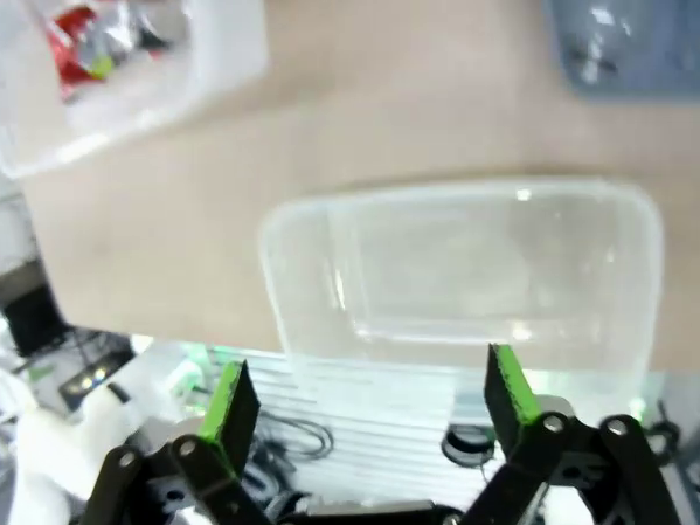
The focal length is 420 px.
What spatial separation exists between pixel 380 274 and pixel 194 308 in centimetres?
29.3

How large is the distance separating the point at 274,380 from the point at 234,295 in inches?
11.91

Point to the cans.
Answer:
[91, 11]

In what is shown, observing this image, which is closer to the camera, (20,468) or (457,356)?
(457,356)

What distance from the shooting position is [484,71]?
0.332 meters

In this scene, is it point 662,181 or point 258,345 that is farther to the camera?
point 258,345

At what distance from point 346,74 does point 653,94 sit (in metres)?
0.284

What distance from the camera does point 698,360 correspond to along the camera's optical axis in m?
0.336

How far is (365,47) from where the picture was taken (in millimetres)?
362

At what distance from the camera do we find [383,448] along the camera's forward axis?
0.744 m

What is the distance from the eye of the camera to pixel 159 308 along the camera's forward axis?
0.613 m

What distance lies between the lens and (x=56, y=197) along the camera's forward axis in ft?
2.087

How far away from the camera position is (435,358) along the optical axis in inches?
18.02

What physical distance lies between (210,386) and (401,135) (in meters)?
0.693

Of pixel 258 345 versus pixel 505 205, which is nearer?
pixel 505 205

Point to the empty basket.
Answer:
(459, 269)

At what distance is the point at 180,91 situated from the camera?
455 millimetres

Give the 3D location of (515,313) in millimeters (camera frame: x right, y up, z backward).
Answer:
(166, -51, -403)

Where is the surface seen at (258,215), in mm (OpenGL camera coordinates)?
(-104, 53, -476)
